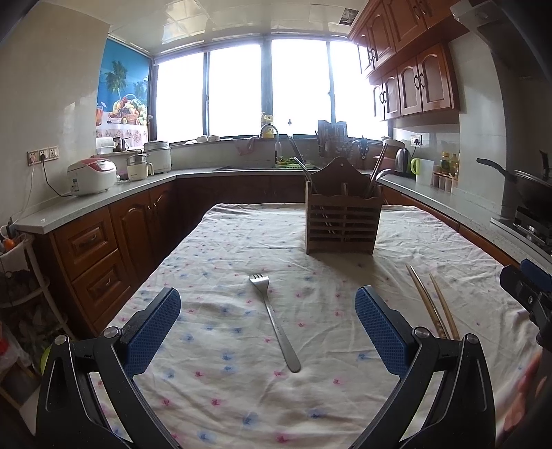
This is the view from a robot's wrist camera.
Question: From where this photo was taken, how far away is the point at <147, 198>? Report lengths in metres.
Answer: The depth is 1.185 metres.

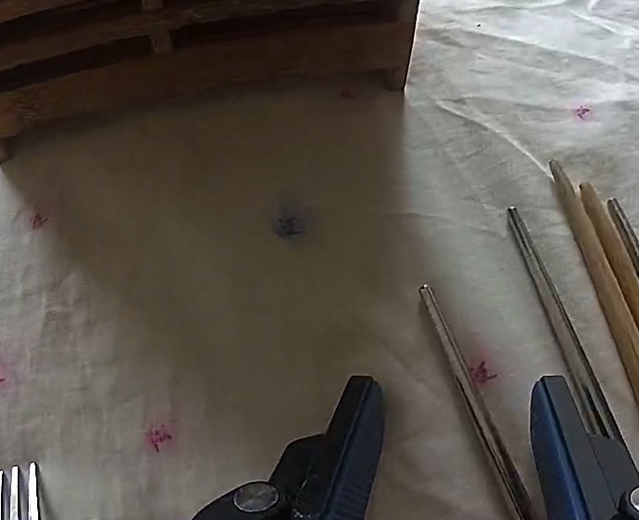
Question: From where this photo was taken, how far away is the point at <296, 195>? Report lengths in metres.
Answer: The depth is 0.158 metres.

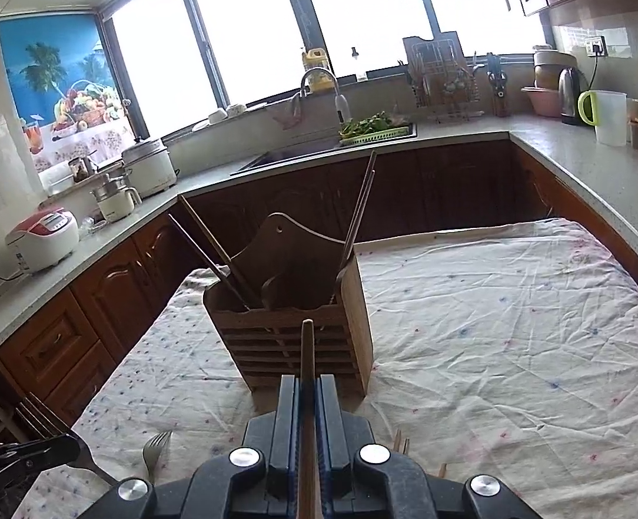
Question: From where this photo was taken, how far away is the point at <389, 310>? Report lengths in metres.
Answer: The depth is 0.486 metres.

